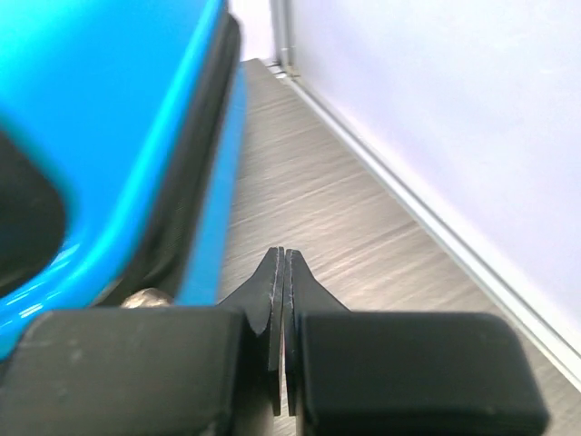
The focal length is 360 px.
How far does the surface at (x=367, y=181) lie from the point of view of this shot? (in centimetres) 37.0
How big is the depth gap between the surface at (x=412, y=187) and the surface at (x=487, y=156)? (in centimetres) 8.0
What is the depth value of the surface at (x=270, y=280)? (in centimetres) 10.9
Depth order question: does the surface at (x=537, y=319) come after the surface at (x=122, y=236) going away from the camera? Write 1 for yes and 0 for no. 1
Any idea how far the surface at (x=537, y=319) is from the surface at (x=487, y=156)? (in centimetres) 14.2
